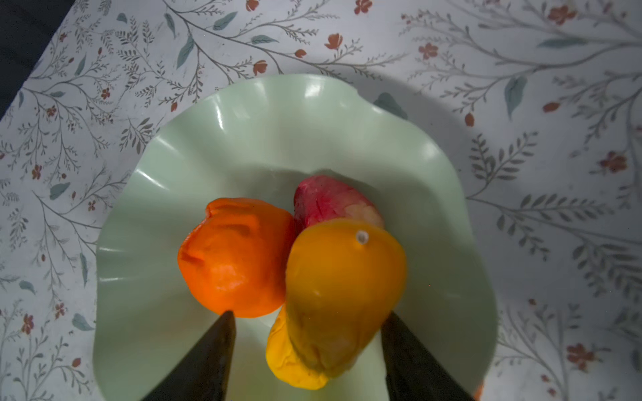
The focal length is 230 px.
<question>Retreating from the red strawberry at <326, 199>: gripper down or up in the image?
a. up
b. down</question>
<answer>b. down</answer>
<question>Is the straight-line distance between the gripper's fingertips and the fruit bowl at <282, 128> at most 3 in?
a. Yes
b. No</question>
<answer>b. No</answer>
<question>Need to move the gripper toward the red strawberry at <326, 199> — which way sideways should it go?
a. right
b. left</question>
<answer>a. right</answer>
